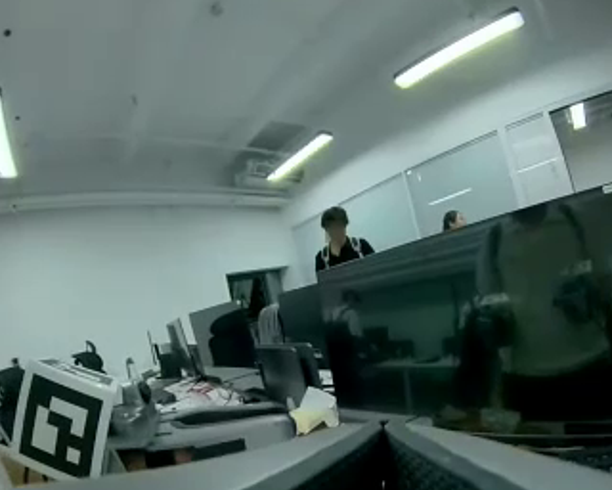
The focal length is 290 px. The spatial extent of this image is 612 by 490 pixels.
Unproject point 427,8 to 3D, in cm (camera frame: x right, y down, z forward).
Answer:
(97.5, -227.8, 218.0)

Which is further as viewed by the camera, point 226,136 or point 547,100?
point 226,136

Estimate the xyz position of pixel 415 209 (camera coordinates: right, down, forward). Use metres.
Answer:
(1.218, -0.422, 3.085)

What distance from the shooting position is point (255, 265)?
466.6cm

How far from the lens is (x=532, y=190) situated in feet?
6.848

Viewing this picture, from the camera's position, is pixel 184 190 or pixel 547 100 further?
pixel 184 190

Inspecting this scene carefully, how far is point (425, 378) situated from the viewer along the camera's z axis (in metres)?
0.444

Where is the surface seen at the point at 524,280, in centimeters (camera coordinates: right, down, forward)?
(30.4, 4.5, 32.5)

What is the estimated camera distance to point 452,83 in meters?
2.625

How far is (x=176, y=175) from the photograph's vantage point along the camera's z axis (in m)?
4.125

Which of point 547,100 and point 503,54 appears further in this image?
point 503,54

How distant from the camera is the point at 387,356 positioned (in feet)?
1.688

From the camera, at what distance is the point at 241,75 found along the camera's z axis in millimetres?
2933

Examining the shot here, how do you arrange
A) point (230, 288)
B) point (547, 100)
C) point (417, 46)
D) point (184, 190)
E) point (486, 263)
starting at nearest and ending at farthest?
point (486, 263) < point (547, 100) < point (417, 46) < point (184, 190) < point (230, 288)

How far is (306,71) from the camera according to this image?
3.015 meters

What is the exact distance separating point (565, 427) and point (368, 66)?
360.2 centimetres

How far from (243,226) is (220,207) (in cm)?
45.3

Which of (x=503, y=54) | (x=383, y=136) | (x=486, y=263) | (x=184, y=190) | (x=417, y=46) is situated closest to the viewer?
(x=486, y=263)

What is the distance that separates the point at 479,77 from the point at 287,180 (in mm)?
3092

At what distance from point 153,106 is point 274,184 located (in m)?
2.078

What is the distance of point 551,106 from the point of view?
1.887 m

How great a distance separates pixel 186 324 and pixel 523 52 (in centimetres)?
504.1

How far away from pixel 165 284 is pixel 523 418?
13.788ft
